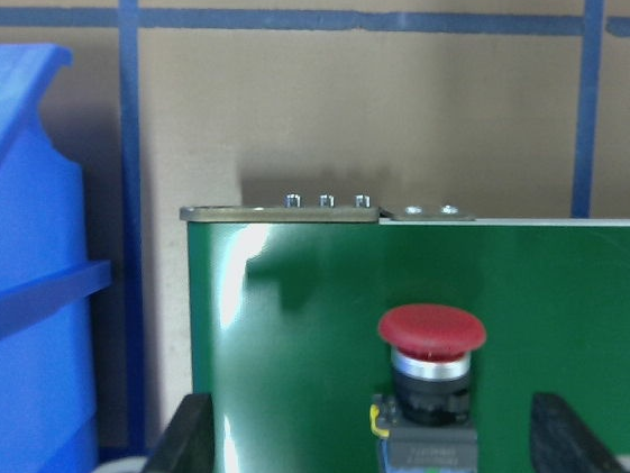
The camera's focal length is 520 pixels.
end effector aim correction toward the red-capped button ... 2.6 cm right and 0.6 cm up
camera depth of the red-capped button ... 20.7 cm
